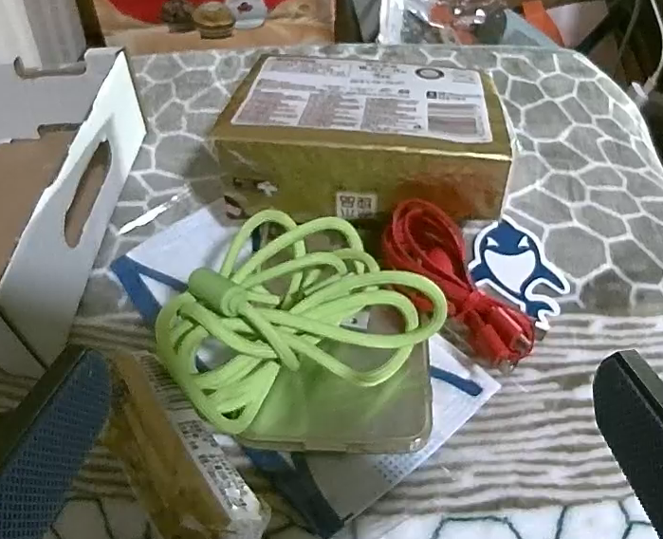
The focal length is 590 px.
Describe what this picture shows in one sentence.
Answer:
A cluttered patterned tabletop holds a bundled green cord, a red cable, a shark sticker, gold packaging and a white cardboard box, seen between two dark gripper fingers.
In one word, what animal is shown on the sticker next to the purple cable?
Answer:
Shark, though the cable next to it is red, not purple.
Depth ordering question: the small gold packet located at column 188, row 462 in front of the gold box located at column 368, row 158 relative to the camera?
Answer:
yes
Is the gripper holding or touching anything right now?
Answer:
No, the gripper's jaws are open and nothing is held between them.
